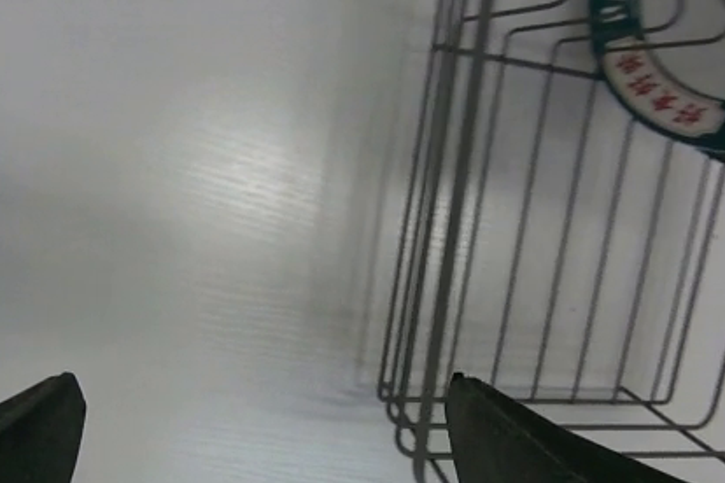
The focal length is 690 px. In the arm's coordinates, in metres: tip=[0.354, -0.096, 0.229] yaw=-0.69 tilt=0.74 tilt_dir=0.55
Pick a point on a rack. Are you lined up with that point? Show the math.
Rack: pixel (641, 287)
Where the gripper would land if lowered straight down: (155, 269)
Gap right in the picture ≈ 0.306 m
Gap up in the picture ≈ -0.024 m
Picture right, in the arm's axes = (cos(yaw), sin(yaw)) = (cos(-0.69), sin(-0.69)) = (0.771, -0.637)
Picture up, in the arm's axes = (-sin(yaw), cos(yaw)) = (0.637, 0.771)
Move = gap right * picture right + gap up * picture up = 0.306 * (0.771, -0.637) + (-0.024) * (0.637, 0.771) = (0.221, -0.213) m
Goal = tip + move = (0.354, -0.096) + (0.221, -0.213) = (0.575, -0.309) m
Length of the move = sqrt(0.221^2 + (-0.213)^2) = 0.307 m
Lined up (within 0.02 m)? 0.307 >= 0.02, so no
